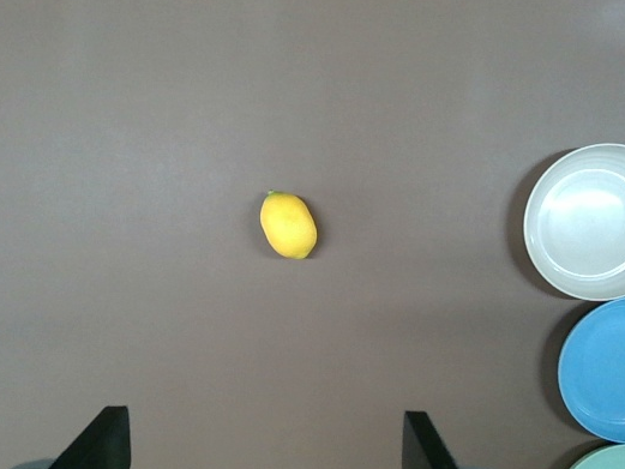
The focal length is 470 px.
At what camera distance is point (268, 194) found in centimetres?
61.5

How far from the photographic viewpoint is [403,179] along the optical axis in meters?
0.62

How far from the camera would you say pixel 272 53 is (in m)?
0.61

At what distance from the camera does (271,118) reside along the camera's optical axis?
61.2cm

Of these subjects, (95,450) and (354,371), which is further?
(354,371)

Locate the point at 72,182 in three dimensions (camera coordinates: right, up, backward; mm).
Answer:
(-322, 69, -614)

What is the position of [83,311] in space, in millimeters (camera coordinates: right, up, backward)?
(-315, -105, -622)

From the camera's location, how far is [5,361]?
0.62 meters

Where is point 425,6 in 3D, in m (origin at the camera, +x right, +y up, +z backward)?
(0.143, 0.289, -0.607)

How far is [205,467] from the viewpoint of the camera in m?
0.63

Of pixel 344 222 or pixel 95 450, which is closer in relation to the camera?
pixel 95 450

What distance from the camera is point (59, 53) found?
60.7 centimetres

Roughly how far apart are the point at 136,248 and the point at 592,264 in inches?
23.70

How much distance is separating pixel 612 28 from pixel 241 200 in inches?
20.39

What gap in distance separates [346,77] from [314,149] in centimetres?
10.0

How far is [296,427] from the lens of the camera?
629 millimetres

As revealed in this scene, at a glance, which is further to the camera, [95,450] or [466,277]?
[466,277]

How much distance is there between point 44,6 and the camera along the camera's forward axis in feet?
1.98

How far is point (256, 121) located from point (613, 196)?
1.543 ft

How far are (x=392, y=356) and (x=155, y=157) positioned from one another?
41.5 centimetres

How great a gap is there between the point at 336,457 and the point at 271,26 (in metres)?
0.58
